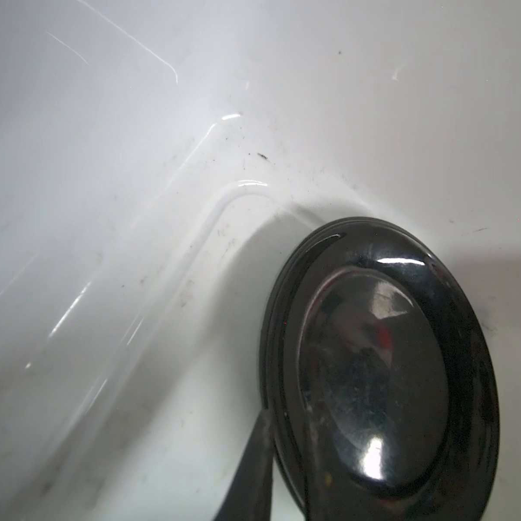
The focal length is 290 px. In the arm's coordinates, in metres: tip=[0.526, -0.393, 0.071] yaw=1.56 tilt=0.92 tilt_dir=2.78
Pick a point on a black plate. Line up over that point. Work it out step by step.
Black plate: at (379, 360)
Going straight down, the gripper lands at: (243, 411)
Gap right in the image ≈ 0.067 m
Gap up in the image ≈ 0.021 m
Image right, in the arm's axes = (cos(yaw), sin(yaw)) = (cos(1.56), sin(1.56)) = (0.011, 1.000)
Image up, in the arm's axes = (-sin(yaw), cos(yaw)) = (-1.000, 0.011)
Move = gap right × image right + gap up × image up = 0.067 × (0.011, 1.000) + 0.021 × (-1.000, 0.011) = (-0.020, 0.067) m
Goal = tip + move = (0.526, -0.393) + (-0.020, 0.067) = (0.506, -0.326) m
Distance to move = √((-0.020)² + 0.067²) = 0.070 m
Lined up before the move (within 0.02 m)? 0.070 ≥ 0.02, so no
